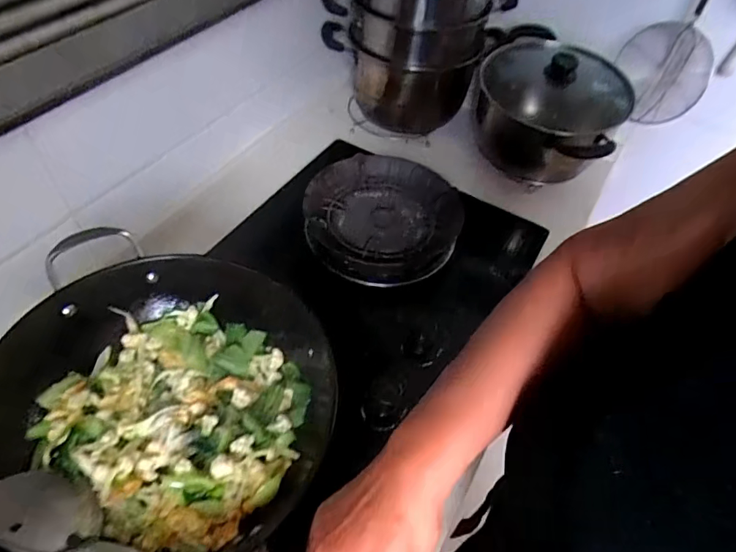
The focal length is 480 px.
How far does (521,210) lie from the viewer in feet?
3.070

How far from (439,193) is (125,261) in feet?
1.672

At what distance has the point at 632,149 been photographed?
0.860 meters

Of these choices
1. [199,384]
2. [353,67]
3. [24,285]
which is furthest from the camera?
[353,67]

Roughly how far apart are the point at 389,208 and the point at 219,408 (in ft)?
1.430

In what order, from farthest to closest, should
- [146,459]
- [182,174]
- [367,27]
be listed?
[182,174]
[367,27]
[146,459]

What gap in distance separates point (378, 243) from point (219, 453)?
40.2cm

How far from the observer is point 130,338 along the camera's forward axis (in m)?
0.550

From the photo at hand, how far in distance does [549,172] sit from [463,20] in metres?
0.290

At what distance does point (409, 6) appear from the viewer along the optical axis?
752 mm

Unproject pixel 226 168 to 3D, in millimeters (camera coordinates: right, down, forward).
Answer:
(-306, -233, 1048)

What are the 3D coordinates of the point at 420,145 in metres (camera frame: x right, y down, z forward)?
(0.107, -0.266, 0.984)

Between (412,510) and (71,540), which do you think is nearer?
(412,510)

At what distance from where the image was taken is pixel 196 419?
499mm

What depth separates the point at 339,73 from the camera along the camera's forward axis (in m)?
0.939

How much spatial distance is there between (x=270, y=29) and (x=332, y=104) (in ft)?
0.797

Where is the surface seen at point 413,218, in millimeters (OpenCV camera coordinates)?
(76, -97, 815)

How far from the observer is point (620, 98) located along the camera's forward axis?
94.5 centimetres

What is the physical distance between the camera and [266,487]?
1.488 ft

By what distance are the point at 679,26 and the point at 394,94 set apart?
0.478 meters

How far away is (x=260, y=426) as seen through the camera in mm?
488

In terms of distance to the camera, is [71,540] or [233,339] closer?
[71,540]

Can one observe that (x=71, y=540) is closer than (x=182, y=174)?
Yes
